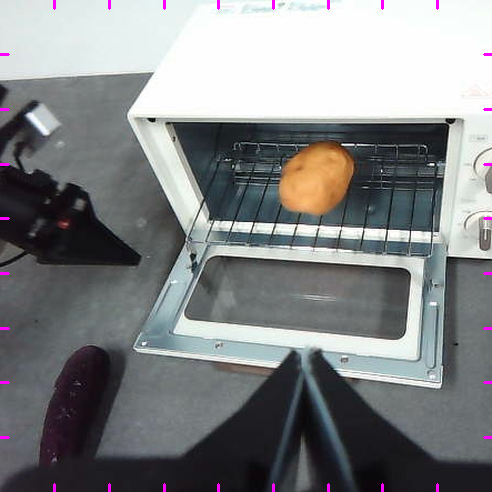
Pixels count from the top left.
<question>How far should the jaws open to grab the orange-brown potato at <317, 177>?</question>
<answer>About 0.068m.</answer>
